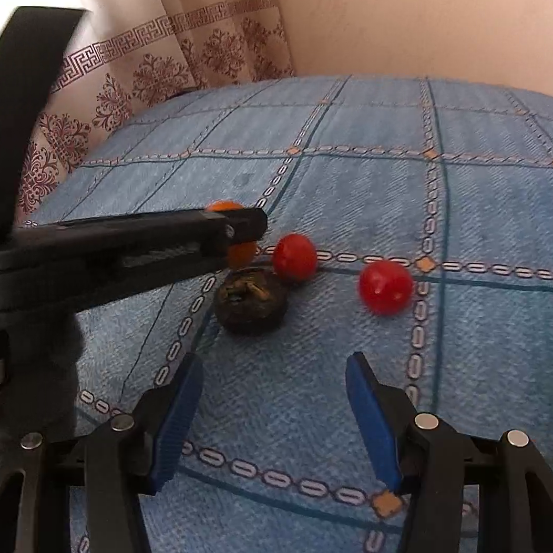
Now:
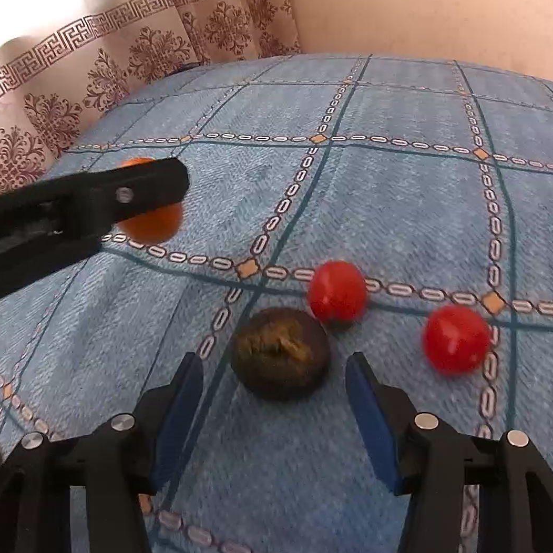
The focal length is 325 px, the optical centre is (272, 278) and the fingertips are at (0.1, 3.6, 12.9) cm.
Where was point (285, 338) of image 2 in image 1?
[251, 283]
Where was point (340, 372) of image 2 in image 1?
[297, 318]
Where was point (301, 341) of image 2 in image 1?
[264, 288]
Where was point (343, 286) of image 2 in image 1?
[297, 251]
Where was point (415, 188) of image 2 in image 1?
[367, 185]
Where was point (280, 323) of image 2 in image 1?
[249, 275]
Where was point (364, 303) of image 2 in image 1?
[316, 265]
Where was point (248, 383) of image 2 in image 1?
[226, 324]
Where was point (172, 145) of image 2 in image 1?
[173, 160]
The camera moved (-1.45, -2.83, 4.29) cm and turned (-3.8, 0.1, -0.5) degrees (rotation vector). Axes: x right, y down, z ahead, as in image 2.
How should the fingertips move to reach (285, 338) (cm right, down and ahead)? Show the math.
Same point in image 1: (251, 283)
Lens distortion: small
Without the rotation = (251, 283) rotated by (3.8, -0.1, 0.5) degrees = (250, 261)
Disparity in y = 261 - 338 = -77 px
Pixels from centre = 261 - 278 = -17 px
Depth = (focal length * move down - pixels from centre * move ahead) / disparity = (325 * (-2.83) - (-17) * 4.29) / (-77) = (-919.75 - (-72.93)) / (-77) = -846.82 / (-77) = 11.0 cm
Right of the camera = (x - centre x) * depth / focal length = (285 - 272) * 11.0 / 325 = 0.4 cm
Down from the camera = (y - centre y) * depth / focal length = (338 - 278) * 11.0 / 325 = 2.0 cm
From the fingertips = (right, down, depth) - fingertips = (0.4, 2.0, 11.0) - (0.1, 3.6, 12.9) = (0.3, -1.6, -1.9) cm
Would the fingertips close on that exact spot? no
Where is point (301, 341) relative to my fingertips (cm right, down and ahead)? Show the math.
Same point in image 1: (264, 288)
Lens distortion: small
Without the rotation = (264, 288) rotated by (3.8, -0.1, 0.5) degrees = (263, 266)
Disparity in y = 266 - 341 = -75 px
Pixels from centre = 266 - 278 = -12 px
Depth = (focal length * move down - pixels from centre * move ahead) / disparity = (325 * (-2.83) - (-12) * 4.29) / (-75) = (-919.75 - (-51.48)) / (-75) = -868.27 / (-75) = 11.6 cm
Right of the camera = (x - centre x) * depth / focal length = (301 - 272) * 11.6 / 325 = 1.0 cm
Down from the camera = (y - centre y) * depth / focal length = (341 - 278) * 11.6 / 325 = 2.2 cm
From the fingertips = (right, down, depth) - fingertips = (1.0, 2.2, 11.6) - (0.1, 3.6, 12.9) = (0.9, -1.4, -1.3) cm
Would the fingertips close on that exact spot? maybe
